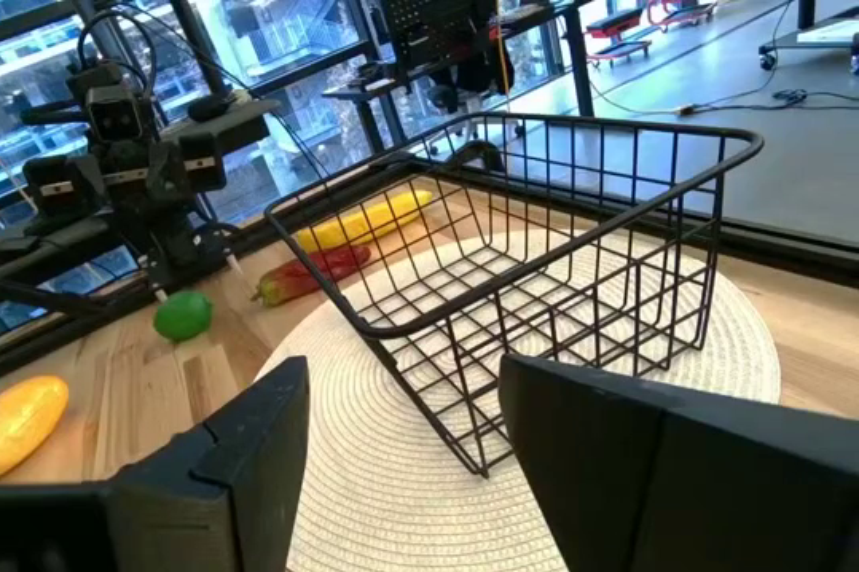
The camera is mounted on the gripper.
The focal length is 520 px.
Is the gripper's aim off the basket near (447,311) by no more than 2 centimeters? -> No
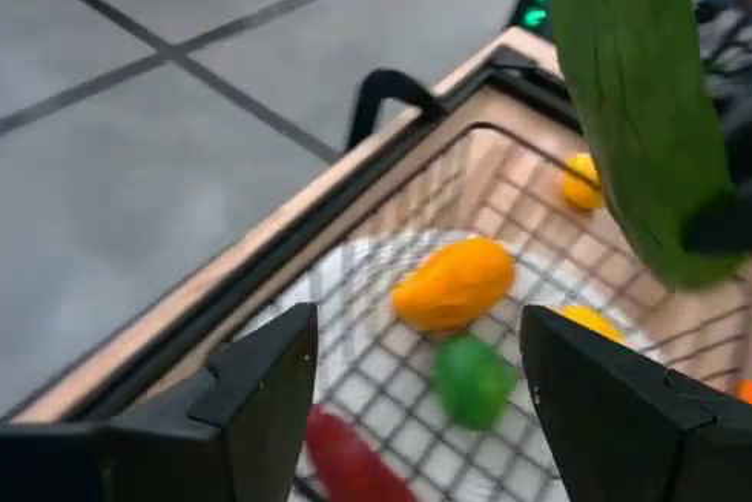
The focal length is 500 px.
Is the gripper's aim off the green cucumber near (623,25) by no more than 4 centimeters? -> No
